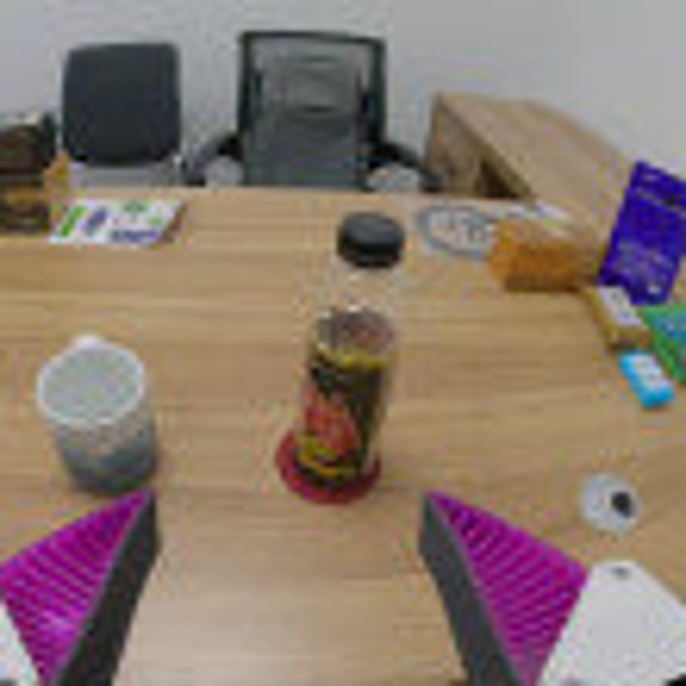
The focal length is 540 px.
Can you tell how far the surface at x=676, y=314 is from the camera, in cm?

around 67.5 cm

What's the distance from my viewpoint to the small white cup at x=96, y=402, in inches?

around 17.4 in

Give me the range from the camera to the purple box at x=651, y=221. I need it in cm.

around 67.6 cm

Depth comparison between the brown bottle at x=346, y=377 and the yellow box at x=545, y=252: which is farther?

the yellow box

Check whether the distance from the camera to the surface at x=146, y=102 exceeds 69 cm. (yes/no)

yes

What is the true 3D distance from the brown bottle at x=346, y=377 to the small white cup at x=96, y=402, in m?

around 0.232 m

